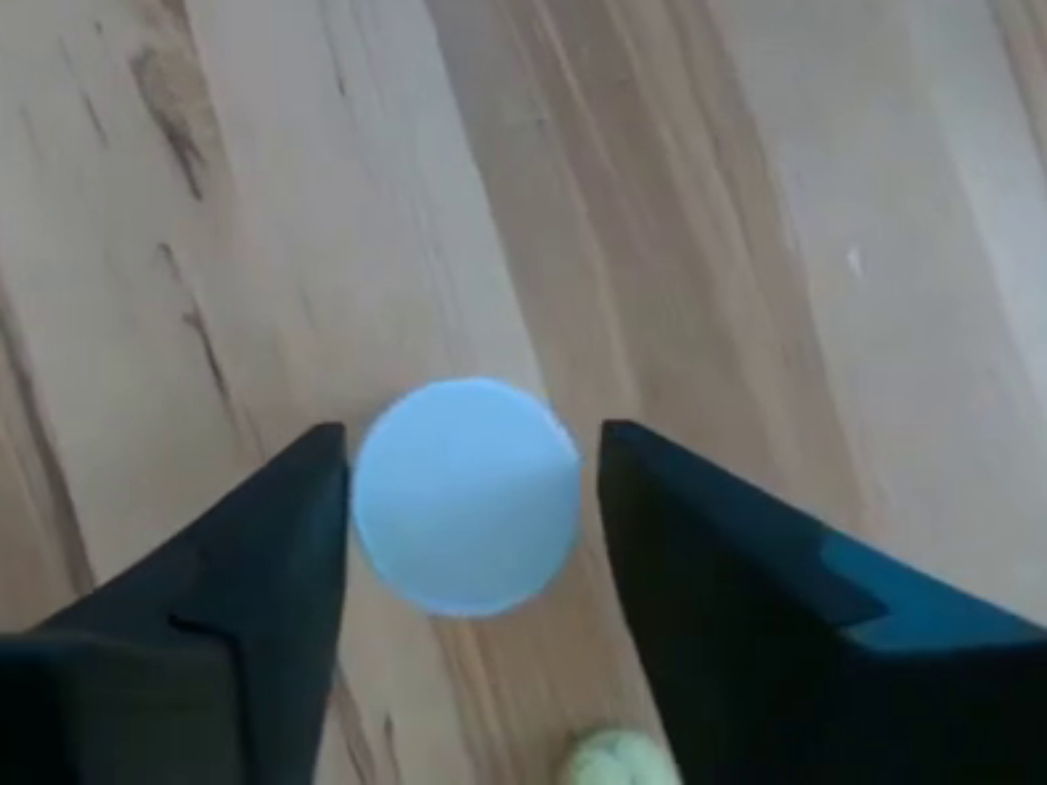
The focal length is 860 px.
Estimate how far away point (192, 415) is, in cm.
15.7
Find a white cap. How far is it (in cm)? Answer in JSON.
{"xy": [470, 454], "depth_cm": 10.0}
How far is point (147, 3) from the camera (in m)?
0.163
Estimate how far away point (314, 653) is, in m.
0.082
